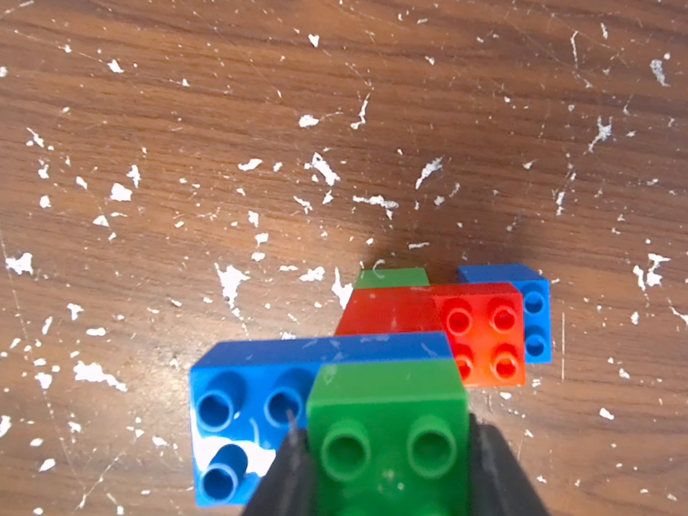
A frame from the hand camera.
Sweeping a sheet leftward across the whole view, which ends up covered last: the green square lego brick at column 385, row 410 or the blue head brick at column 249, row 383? the blue head brick
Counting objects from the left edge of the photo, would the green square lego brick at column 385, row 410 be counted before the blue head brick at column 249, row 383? no
